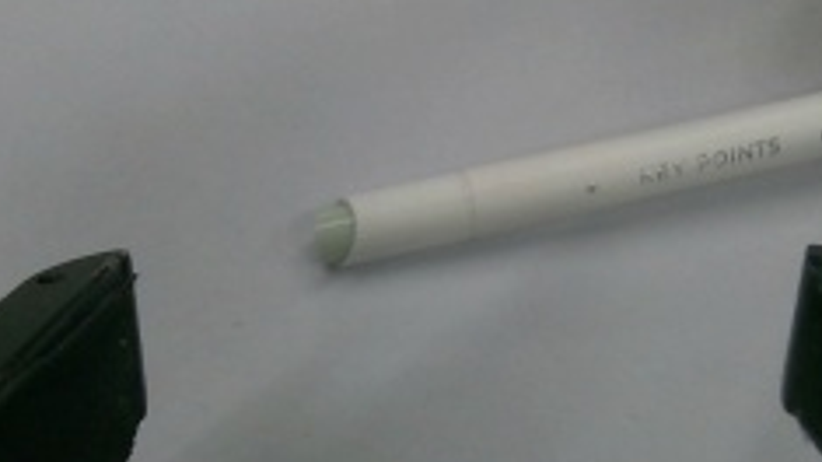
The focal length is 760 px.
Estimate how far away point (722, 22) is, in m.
0.181
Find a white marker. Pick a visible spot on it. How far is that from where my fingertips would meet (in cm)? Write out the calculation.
Where the fingertips would meet: pixel (450, 292), depth: about 11.4 cm
White marker: pixel (494, 197), depth: about 14.3 cm
Forward = object depth - fingertip depth = 14.3 - 11.4 = 2.9 cm
Right of the fingertips: about 1.1 cm
Down from the fingertips: about -1.6 cm
Straight-line distance = sqrt(forward^2 + right^2 + down^2) = sqrt(2.9^2 + 1.1^2 + (-1.6)^2) = 3.5 cm
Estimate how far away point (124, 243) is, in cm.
14.6
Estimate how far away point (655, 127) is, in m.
0.165
